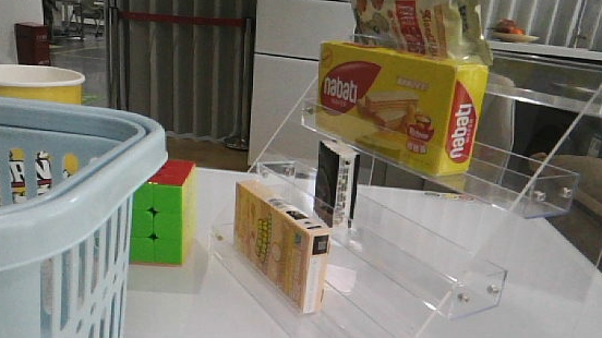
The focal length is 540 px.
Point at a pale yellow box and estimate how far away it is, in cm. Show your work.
Location: (404, 106)
Opposite edges: (388, 157), (406, 52)
Apparent size = sqrt((406 - 388)^2 + (157 - 52)^2) = 107 px
Physical size ≈ 9.3 cm
Depth = focal length * physical size / apparent size = 540 * 9.3 / 107 = 46.9 cm
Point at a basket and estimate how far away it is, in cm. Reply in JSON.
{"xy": [40, 249], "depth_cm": 20.4}
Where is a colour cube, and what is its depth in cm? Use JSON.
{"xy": [164, 218], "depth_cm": 55.0}
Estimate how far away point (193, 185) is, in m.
0.604
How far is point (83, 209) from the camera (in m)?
0.225
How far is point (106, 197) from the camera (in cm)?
24.8
